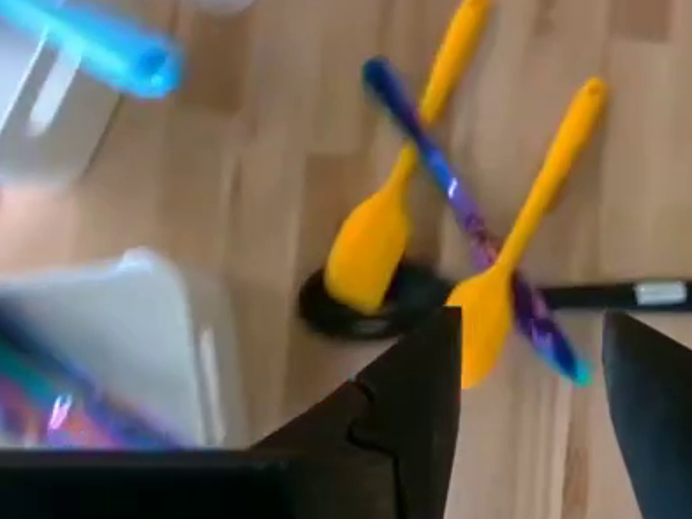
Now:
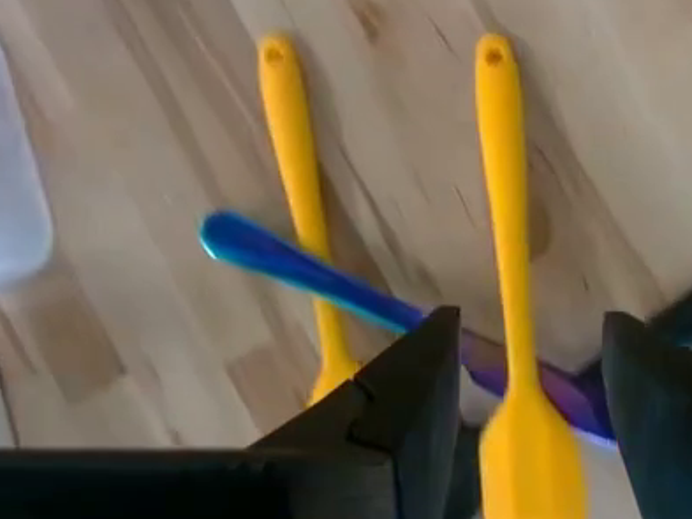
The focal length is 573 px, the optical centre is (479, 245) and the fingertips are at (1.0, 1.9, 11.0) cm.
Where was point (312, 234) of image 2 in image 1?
[428, 112]
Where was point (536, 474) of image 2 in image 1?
[480, 324]
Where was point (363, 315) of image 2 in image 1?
[429, 179]
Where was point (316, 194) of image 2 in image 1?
[445, 92]
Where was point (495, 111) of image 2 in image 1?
[578, 118]
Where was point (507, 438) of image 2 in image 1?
[474, 297]
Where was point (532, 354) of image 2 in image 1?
[515, 261]
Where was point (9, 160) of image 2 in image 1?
out of view
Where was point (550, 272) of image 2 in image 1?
[548, 225]
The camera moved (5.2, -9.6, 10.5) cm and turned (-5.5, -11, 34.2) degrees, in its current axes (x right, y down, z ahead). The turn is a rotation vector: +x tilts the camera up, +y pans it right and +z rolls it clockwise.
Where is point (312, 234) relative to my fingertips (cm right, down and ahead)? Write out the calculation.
Match in image 1: (428, 112)
Lens distortion: small
Without the rotation = (428, 112) rotated by (5.5, 11, -34.2) degrees = (449, 78)
Parallax in y = 78 - 234 = -156 px
Pixels from centre = 78 - 245 = -167 px
Depth = (focal length · move down - pixels from centre · move ahead) / parallax = (573 · (-9.6) - (-167) · 10.5) / (-156) = (-5500.8 - (-1753.5)) / (-156) = -3747.3 / (-156) = 24.0 cm
Right of the camera = (x - centre x) · depth / focal length = (312 - 479) · 24.0 / 573 = -7.0 cm
Down from the camera = (y - centre y) · depth / focal length = (234 - 245) · 24.0 / 573 = -0.5 cm
Offset = (right, down, depth) - fingertips = (-7.0, -0.5, 24.0) - (1.0, 1.9, 11.0) = (-8.0, -2.4, 13.0) cm
Between the fingers? no
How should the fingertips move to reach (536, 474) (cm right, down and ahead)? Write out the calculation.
Match in image 1: (480, 324)
Lens distortion: small
Without the rotation = (480, 324) rotated by (5.5, 11, -34.2) degrees = (614, 226)
Parallax in y = 226 - 474 = -248 px
Pixels from centre = 226 - 245 = -19 px
Depth = (focal length · move down - pixels from centre · move ahead) / parallax = (573 · (-9.6) - (-19) · 10.5) / (-248) = (-5500.8 - (-199.5)) / (-248) = -5301.3 / (-248) = 21.4 cm
Right of the camera = (x - centre x) · depth / focal length = (536 - 479) · 21.4 / 573 = 2.1 cm
Down from the camera = (y - centre y) · depth / focal length = (474 - 245) · 21.4 / 573 = 8.6 cm
Offset = (right, down, depth) - fingertips = (2.1, 8.6, 21.4) - (1.0, 1.9, 11.0) = (1.1, 6.7, 10.4) cm
Between the fingers? no
